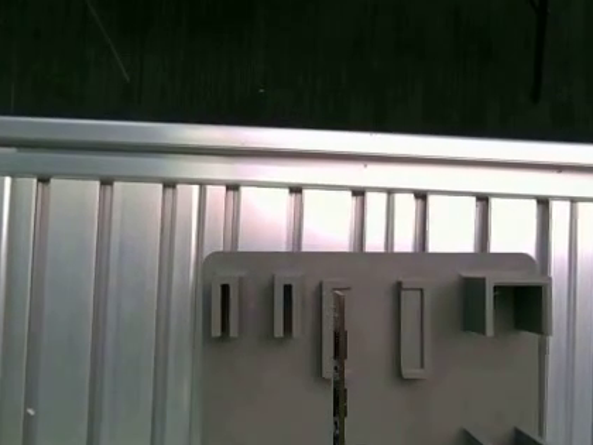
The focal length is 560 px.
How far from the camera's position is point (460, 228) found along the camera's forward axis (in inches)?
13.88

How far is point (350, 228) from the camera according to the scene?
35.2 cm

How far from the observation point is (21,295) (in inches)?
13.56

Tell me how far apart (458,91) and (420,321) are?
97.0 centimetres

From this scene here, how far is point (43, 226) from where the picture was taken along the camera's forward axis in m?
0.350

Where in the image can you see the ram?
(338, 353)

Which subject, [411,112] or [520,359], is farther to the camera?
[411,112]

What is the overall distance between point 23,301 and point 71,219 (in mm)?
59

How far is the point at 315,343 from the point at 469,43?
3.438 feet

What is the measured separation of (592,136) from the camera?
1196 millimetres

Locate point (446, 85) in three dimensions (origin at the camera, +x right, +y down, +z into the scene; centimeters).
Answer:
(32.1, -29.2, 120.1)

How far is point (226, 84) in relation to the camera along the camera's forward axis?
1.197 metres

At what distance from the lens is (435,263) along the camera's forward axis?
0.344m

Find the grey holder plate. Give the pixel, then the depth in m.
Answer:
(445, 397), 0.337 m

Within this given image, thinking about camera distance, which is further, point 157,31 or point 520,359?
point 157,31

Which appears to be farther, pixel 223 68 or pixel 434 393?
pixel 223 68

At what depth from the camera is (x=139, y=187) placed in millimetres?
352

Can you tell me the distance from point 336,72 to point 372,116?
0.120m

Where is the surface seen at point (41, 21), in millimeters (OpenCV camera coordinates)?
(-545, -428, 1211)
